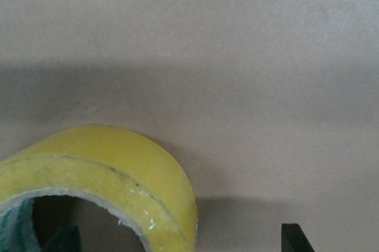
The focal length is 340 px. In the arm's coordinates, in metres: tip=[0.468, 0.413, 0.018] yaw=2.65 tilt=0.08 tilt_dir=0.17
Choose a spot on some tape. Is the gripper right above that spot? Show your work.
Tape: pixel (96, 185)
Going straight down, the gripper lands at: (181, 231)
Error right in the image ~ -0.026 m
Error up in the image ~ 0.037 m
Image right, in the arm's axes = (cos(yaw), sin(yaw)) = (cos(2.65), sin(2.65)) = (-0.882, 0.472)
Image up, in the arm's axes = (-sin(yaw), cos(yaw)) = (-0.472, -0.882)
Move = error right * image right + error up * image up = -0.026 * (-0.882, 0.472) + 0.037 * (-0.472, -0.882) = (0.005, -0.045) m
Goal = tip + move = (0.468, 0.413) + (0.005, -0.045) = (0.473, 0.368) m
Distance to move = sqrt(0.005**2 + (-0.045)**2) = 0.045 m
Lined up (within 0.02 m)? 0.045 >= 0.02, so no
